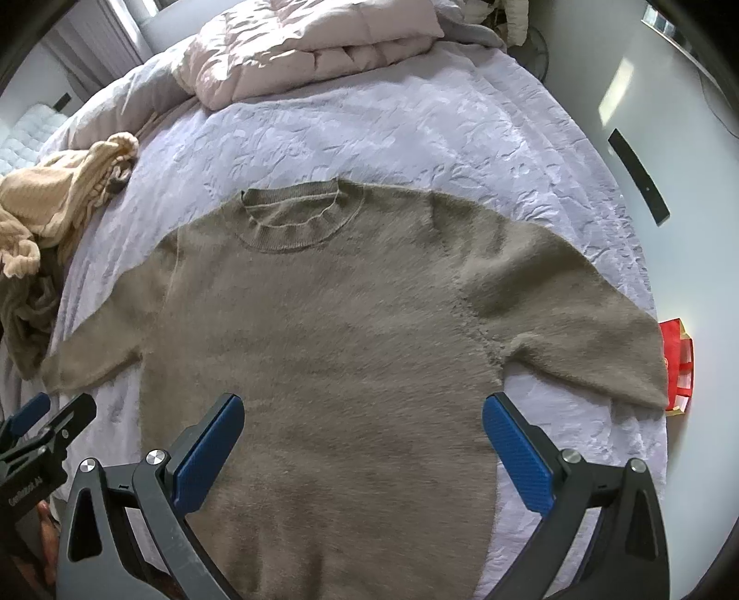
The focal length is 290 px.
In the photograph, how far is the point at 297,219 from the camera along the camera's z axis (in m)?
0.313

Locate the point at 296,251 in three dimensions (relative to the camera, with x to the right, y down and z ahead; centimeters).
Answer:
(-7.4, -7.1, 30.5)

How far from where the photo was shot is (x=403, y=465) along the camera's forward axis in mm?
229

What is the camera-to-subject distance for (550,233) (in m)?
0.244

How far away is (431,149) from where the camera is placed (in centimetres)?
30.8

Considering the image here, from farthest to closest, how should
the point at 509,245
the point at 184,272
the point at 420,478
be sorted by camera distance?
the point at 184,272 > the point at 509,245 > the point at 420,478

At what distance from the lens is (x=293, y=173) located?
330 mm

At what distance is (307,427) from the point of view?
0.251 meters

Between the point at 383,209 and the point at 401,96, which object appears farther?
the point at 401,96

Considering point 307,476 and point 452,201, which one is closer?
point 307,476

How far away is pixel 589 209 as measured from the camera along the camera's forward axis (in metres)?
0.262

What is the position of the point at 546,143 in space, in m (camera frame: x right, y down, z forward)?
(0.261, -0.246, 0.291)

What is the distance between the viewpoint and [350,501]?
0.224 metres

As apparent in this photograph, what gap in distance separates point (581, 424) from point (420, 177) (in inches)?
12.63

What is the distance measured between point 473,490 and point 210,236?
411mm

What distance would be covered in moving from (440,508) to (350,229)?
0.973 ft

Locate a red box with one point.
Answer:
(677,365)

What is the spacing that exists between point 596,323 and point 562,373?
73mm
